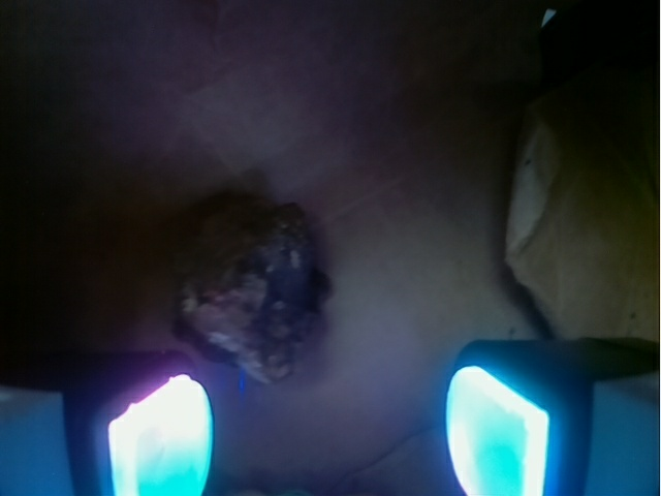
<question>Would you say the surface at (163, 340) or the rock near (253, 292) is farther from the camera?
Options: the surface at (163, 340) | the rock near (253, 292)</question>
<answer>the surface at (163, 340)</answer>
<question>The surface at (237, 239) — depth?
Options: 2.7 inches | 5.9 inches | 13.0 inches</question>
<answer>2.7 inches</answer>
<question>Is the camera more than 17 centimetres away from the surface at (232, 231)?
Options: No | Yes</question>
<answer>No</answer>
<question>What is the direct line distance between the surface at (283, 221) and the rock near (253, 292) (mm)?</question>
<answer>17 millimetres</answer>
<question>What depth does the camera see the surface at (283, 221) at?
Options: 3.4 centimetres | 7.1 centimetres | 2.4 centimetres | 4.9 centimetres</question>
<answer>7.1 centimetres</answer>
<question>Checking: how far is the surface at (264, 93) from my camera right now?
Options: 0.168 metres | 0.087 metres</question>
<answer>0.087 metres</answer>
